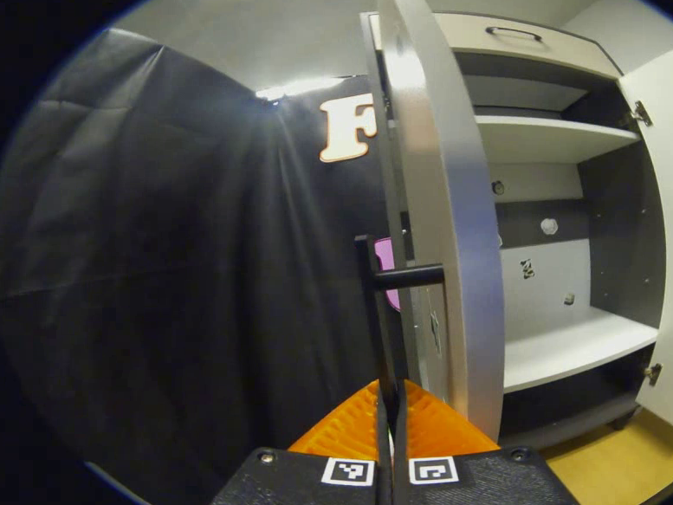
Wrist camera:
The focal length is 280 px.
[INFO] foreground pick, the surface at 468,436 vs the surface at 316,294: the surface at 468,436
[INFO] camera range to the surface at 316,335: 0.777 m
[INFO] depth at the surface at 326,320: 0.777 m
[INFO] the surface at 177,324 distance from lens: 0.546 m
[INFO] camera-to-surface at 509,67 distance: 0.228 m
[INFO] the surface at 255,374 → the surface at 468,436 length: 0.758 m
